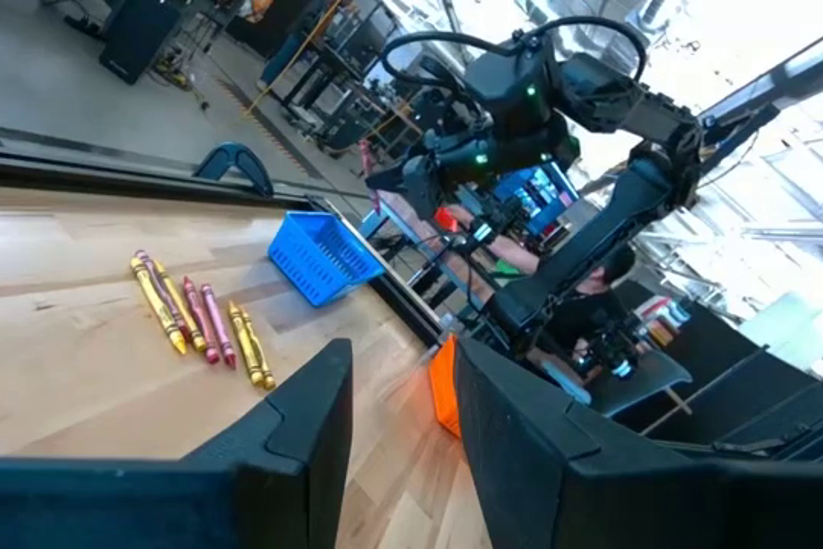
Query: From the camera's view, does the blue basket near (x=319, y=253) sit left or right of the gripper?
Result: left
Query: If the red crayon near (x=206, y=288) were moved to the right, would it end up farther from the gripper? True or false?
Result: False
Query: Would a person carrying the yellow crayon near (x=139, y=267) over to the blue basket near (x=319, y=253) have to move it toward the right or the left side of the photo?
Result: right
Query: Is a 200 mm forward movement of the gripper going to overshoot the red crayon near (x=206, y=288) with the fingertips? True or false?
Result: False
